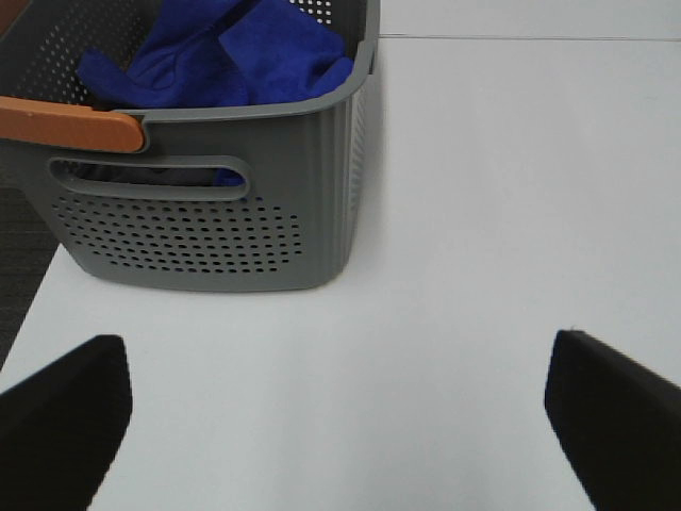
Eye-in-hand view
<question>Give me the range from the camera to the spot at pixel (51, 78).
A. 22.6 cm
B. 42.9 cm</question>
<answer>B. 42.9 cm</answer>
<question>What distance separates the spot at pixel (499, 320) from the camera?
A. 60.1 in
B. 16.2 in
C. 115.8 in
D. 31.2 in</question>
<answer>B. 16.2 in</answer>
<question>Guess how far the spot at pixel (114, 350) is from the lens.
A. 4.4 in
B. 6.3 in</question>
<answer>A. 4.4 in</answer>
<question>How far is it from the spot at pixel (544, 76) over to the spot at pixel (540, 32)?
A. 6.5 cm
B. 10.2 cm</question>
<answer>B. 10.2 cm</answer>
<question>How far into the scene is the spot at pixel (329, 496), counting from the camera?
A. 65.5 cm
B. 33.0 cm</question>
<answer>B. 33.0 cm</answer>
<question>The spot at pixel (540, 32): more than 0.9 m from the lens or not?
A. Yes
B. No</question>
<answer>B. No</answer>
